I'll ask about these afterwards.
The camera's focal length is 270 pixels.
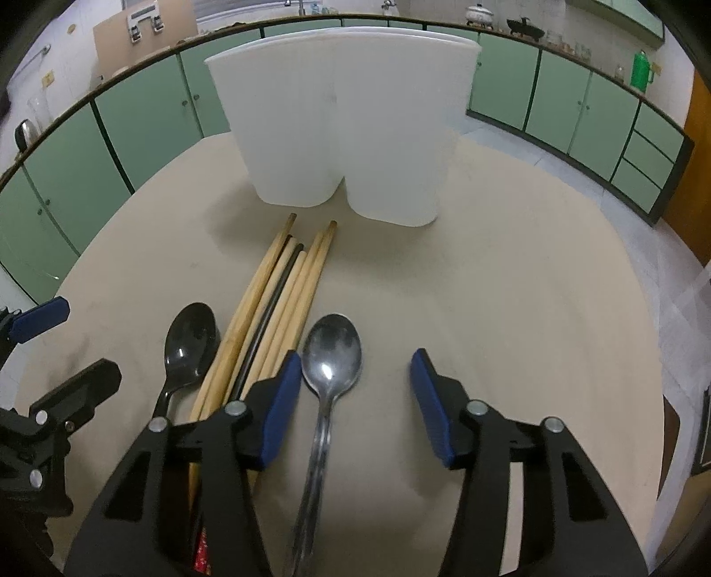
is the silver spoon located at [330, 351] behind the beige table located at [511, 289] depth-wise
no
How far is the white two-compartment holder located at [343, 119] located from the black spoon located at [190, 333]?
13.9 centimeters
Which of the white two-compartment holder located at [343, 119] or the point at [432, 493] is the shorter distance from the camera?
the point at [432, 493]
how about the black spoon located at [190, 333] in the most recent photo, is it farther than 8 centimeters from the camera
yes
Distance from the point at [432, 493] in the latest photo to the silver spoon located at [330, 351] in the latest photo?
8.1 centimeters
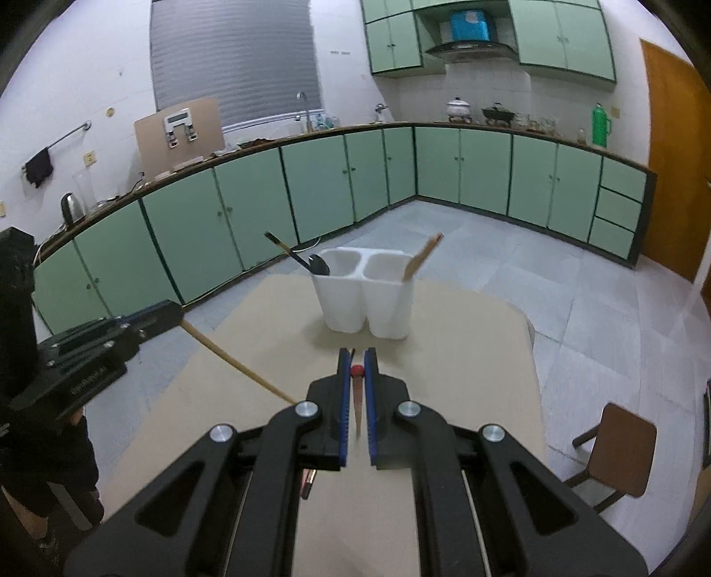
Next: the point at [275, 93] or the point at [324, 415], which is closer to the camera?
the point at [324, 415]
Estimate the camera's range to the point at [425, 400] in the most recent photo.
33.3 centimeters
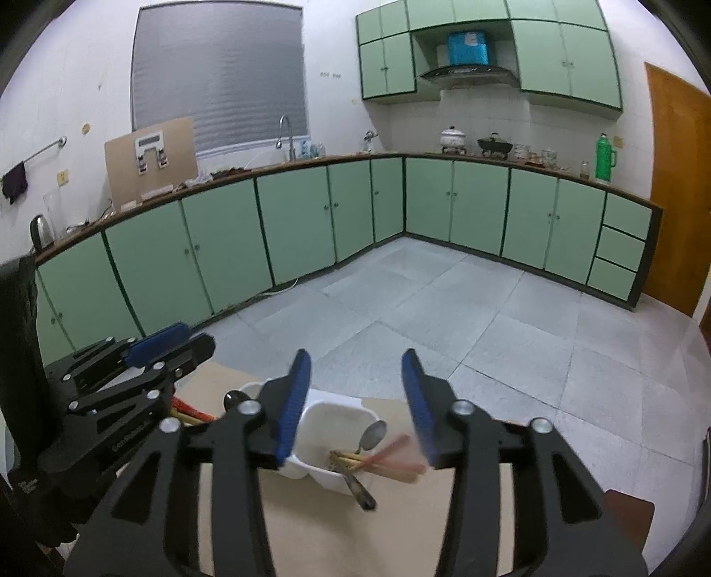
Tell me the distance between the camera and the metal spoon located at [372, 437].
21.6 centimeters
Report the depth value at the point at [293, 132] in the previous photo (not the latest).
195.7 centimeters
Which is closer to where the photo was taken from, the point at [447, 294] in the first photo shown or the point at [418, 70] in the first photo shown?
the point at [418, 70] in the first photo shown
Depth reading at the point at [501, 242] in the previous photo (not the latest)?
169.6 centimeters
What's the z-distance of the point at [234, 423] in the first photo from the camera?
6.9 centimeters
